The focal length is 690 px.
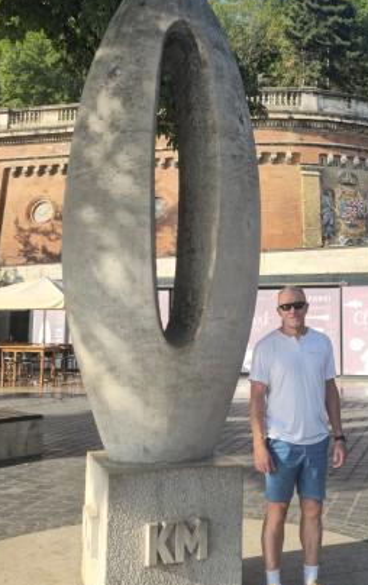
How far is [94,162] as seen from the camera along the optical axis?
3.77m

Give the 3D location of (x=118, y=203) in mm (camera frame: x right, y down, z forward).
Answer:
(-357, -484, 3701)

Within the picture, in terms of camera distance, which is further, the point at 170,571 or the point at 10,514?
the point at 10,514

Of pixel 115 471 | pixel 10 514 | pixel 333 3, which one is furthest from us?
pixel 333 3

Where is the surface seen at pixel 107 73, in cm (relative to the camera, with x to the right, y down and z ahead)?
(-43, -125, 384)

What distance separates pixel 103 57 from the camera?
3899 millimetres

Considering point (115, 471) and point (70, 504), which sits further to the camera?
point (70, 504)

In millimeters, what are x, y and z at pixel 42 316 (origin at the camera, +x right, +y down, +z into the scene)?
(-4551, 757, 22265)

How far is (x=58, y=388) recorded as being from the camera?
16546 mm

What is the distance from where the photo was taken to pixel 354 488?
6798 millimetres

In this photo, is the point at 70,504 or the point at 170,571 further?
the point at 70,504

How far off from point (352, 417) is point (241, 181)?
28.4ft

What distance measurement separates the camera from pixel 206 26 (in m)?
4.02

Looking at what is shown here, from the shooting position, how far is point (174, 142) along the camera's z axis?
11.2 metres

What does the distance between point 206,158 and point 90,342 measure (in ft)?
4.07

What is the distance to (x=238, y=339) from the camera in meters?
3.92

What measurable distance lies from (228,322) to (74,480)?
4004 mm

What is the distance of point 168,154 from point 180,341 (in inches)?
1027

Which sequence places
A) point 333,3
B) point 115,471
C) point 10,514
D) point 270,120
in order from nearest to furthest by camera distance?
point 115,471 → point 10,514 → point 270,120 → point 333,3

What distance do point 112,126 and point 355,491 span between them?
4.56 m

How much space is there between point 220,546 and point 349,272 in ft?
53.8

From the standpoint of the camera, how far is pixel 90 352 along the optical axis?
3766mm

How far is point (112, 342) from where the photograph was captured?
369 centimetres
